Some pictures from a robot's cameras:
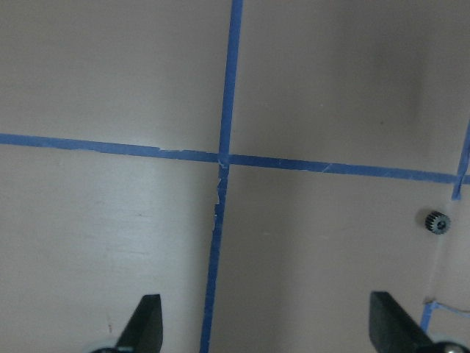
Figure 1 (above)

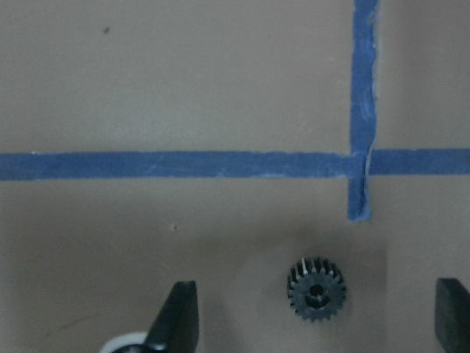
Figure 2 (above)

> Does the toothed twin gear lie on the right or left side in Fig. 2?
Right
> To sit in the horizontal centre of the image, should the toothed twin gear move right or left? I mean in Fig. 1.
Left
